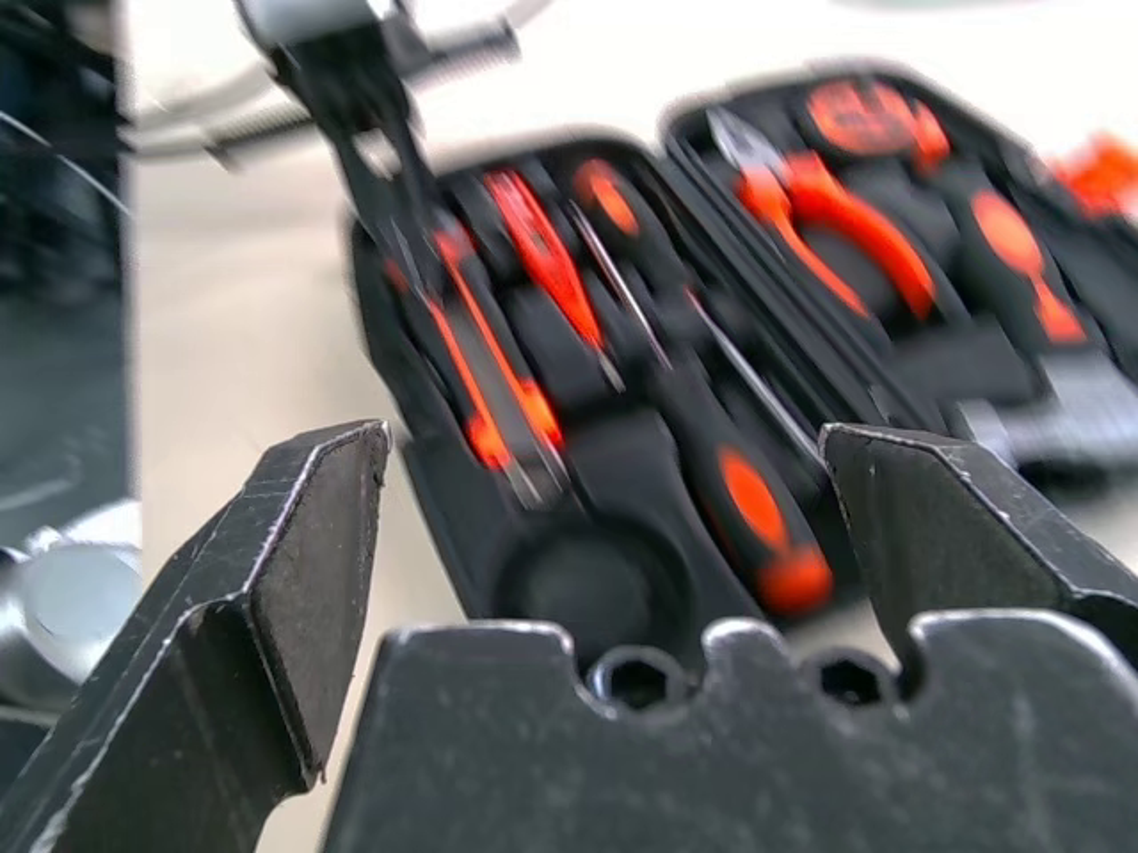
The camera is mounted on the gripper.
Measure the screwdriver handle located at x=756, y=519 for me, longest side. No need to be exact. About 9 centimeters
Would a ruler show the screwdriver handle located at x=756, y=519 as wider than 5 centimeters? No
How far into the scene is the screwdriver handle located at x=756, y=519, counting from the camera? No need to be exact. About 21 centimeters
